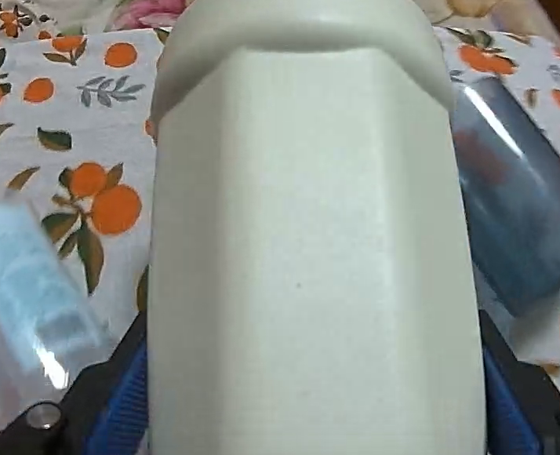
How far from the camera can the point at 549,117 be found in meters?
0.294

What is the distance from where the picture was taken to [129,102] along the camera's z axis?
249mm

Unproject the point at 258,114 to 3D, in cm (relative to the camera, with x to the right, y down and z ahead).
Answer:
(-0.4, -2.3, 9.5)

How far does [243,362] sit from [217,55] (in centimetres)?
6.6

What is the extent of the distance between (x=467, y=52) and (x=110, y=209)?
0.262 metres

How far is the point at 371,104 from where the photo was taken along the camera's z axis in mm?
95

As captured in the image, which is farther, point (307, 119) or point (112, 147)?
point (112, 147)

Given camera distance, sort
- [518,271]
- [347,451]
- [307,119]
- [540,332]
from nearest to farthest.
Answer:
[347,451] < [307,119] < [518,271] < [540,332]

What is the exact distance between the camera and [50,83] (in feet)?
0.813

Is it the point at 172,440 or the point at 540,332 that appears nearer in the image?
the point at 172,440

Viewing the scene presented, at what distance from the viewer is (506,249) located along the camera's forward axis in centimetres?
19.2

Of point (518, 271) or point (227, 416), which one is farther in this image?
point (518, 271)

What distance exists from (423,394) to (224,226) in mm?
46

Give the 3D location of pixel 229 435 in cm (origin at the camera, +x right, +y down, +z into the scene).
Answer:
(-0.9, 3.4, 7.4)

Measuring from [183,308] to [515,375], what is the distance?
0.215 feet

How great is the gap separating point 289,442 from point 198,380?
1.9 centimetres

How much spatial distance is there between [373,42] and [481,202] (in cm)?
12.0

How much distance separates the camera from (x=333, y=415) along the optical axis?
2.87 inches

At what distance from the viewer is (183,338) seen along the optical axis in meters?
0.085

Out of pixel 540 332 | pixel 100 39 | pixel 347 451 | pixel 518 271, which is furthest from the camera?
pixel 100 39

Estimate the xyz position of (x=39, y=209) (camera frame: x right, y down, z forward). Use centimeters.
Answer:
(-11.7, -0.7, 21.3)

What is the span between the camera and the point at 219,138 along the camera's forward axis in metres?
0.095

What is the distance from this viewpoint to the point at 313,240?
84 millimetres
